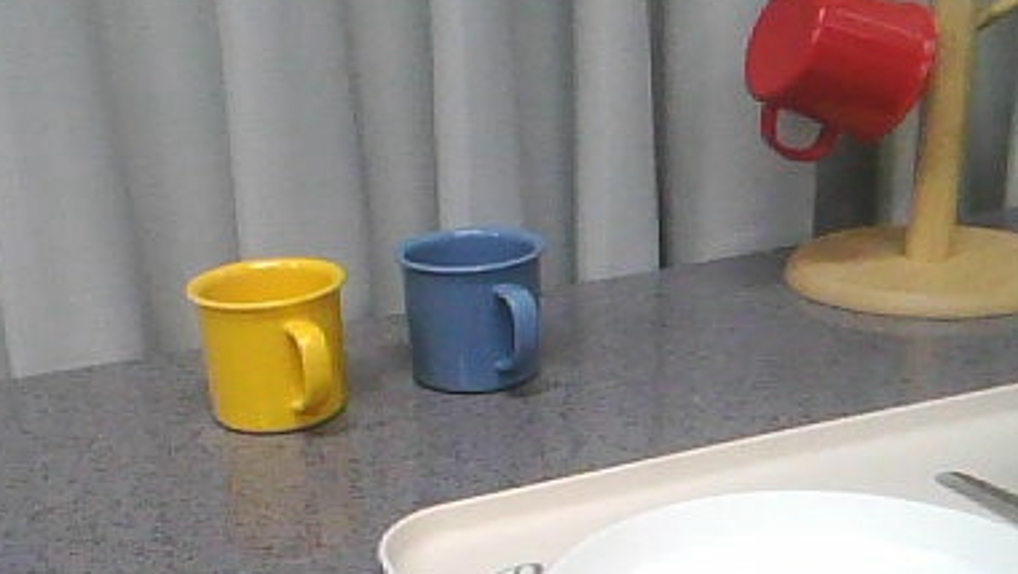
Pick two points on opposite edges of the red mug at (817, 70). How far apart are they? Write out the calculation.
Actual size ≈ 9.2 cm
Edge pixels: (748, 52), (916, 97)
Size in the image = √((916 - 748)² + (97 - 52)²) = 174 px
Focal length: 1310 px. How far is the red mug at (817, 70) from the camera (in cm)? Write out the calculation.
Depth = focal length · actual size / size in the image = 1310 · 9.2 / 174 = 69.3 cm
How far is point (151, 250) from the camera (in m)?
0.76
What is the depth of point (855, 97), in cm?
68.1
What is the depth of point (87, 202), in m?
0.72
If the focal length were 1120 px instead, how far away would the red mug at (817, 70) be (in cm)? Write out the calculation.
Depth = focal length · actual size / size in the image = 1120 · 9.2 / 174 = 59.2 cm
